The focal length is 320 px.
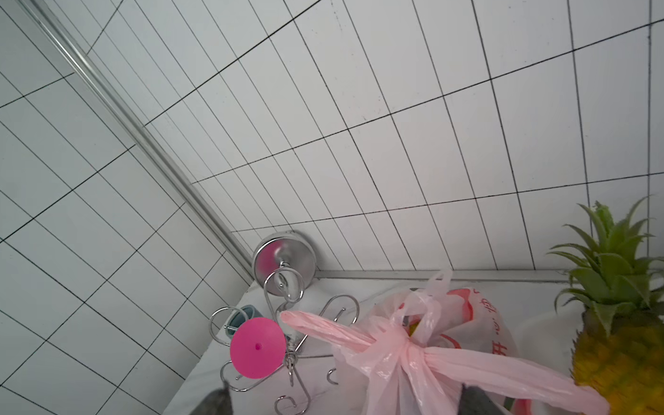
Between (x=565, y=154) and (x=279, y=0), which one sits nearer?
(x=565, y=154)

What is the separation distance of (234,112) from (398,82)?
330 millimetres

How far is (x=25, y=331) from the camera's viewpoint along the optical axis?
59.2 cm

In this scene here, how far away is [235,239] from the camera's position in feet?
3.01

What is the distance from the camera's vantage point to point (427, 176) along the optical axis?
0.50 m

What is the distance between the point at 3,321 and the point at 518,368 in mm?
800

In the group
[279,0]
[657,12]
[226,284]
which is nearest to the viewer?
[657,12]

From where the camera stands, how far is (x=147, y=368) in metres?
0.74

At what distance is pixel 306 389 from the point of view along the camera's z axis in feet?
1.78

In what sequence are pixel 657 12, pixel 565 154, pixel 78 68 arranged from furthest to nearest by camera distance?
pixel 78 68
pixel 565 154
pixel 657 12

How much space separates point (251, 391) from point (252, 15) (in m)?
0.61

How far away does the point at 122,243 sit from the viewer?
0.73 metres

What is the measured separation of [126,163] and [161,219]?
0.14 metres

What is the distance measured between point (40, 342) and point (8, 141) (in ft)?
1.15

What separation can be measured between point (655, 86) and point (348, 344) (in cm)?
38.1

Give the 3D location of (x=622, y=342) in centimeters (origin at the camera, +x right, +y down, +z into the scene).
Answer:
(24.3, 10.5, 25.2)

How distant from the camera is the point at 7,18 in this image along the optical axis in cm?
62.9

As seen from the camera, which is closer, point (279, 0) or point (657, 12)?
point (657, 12)

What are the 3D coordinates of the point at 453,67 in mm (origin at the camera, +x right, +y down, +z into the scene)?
(146, -156, 387)

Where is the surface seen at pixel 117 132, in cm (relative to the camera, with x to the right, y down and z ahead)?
(-48.7, -15.7, 75.4)

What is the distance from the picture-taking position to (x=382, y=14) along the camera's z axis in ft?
1.28

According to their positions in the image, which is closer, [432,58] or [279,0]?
[432,58]

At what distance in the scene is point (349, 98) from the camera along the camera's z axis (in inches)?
19.01
